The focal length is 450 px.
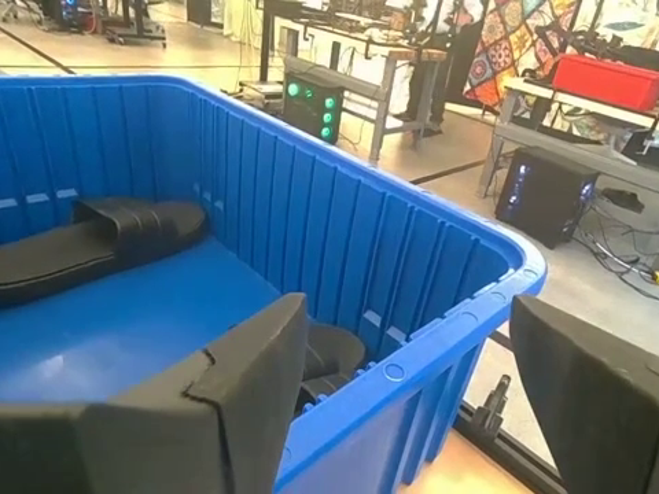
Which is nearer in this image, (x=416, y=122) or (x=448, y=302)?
(x=448, y=302)

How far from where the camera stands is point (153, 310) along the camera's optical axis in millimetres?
511

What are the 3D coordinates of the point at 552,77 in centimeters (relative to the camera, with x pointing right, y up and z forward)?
(141.4, 107.5, 267.9)

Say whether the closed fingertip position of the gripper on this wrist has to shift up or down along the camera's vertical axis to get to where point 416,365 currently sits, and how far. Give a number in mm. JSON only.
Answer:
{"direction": "down", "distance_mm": 32}

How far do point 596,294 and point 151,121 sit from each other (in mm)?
2419

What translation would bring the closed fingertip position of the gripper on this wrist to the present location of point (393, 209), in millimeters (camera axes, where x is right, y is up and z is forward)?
(37, 51, 281)

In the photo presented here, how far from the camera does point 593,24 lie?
439.3 cm

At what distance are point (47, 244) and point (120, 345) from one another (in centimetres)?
17.1

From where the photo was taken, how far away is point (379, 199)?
397 mm

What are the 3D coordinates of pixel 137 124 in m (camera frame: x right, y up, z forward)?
(-0.256, 0.166, 0.620)

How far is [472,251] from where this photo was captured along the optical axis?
1.096 ft

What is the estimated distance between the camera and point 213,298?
0.539 meters

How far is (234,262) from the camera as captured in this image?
0.603m

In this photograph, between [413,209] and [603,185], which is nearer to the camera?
[413,209]

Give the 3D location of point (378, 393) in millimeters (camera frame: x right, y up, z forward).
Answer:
(20, -58, 175)

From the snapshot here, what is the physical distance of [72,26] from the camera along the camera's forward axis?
5783mm

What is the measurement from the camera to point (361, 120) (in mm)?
3787

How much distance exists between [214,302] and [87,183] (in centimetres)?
24.8

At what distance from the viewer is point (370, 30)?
3406mm

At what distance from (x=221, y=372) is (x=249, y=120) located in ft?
1.587

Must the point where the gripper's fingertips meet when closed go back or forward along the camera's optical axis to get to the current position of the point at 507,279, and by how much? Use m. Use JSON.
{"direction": "forward", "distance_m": 0.144}

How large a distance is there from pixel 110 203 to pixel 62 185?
72 millimetres

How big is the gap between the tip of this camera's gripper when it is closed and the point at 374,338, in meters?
0.344

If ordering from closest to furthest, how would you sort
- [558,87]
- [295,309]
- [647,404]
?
[647,404]
[295,309]
[558,87]

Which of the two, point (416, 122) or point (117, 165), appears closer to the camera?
point (117, 165)

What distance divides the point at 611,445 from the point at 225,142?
55.4cm

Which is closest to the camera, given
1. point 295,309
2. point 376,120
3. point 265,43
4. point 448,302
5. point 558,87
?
point 295,309
